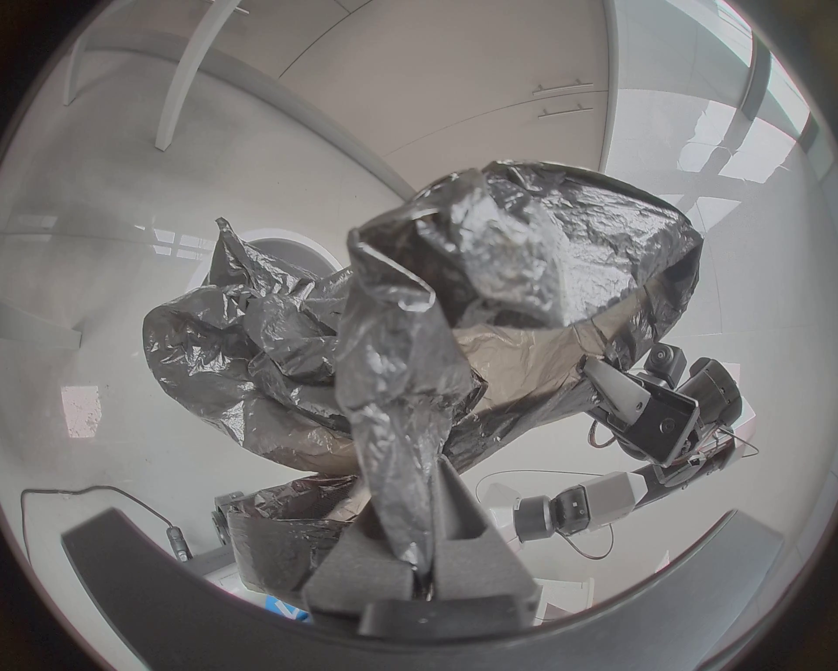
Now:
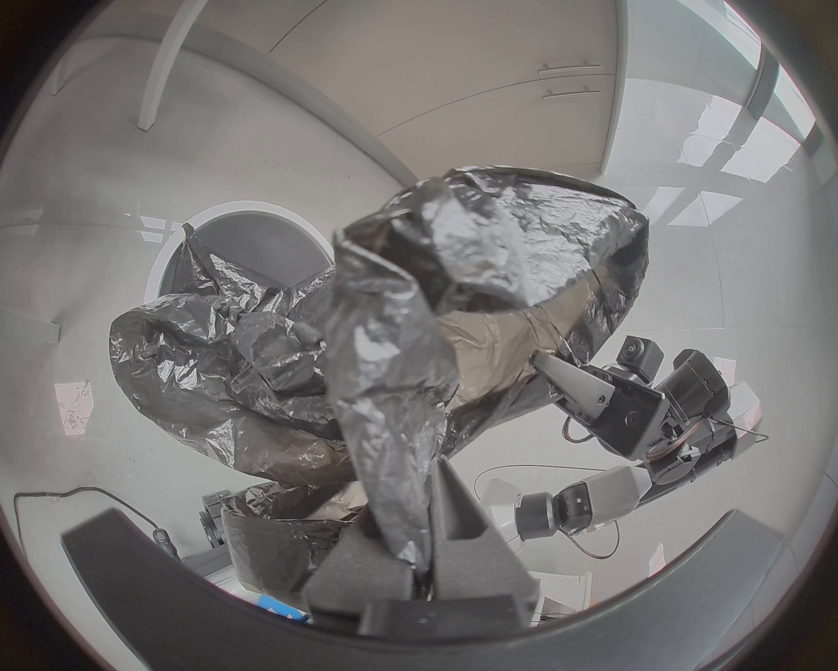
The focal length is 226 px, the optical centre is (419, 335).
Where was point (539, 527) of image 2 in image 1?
[537, 528]
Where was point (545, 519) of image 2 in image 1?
[542, 521]
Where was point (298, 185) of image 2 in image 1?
[308, 205]
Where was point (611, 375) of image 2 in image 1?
moved
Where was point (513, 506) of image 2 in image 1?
[511, 509]
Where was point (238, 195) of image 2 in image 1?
[253, 214]
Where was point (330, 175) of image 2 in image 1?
[338, 195]
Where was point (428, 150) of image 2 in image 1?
[430, 169]
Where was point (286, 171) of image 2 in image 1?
[296, 192]
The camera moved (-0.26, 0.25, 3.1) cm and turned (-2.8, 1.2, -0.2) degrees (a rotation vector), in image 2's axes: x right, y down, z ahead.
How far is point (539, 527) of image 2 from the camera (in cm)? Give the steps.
In image 1: (537, 528)
Lens distortion: too large to triangulate
Estimated depth ~ 27.8 cm
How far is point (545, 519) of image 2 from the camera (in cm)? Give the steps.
In image 1: (542, 521)
Lens distortion: too large to triangulate
Estimated depth ~ 28.2 cm
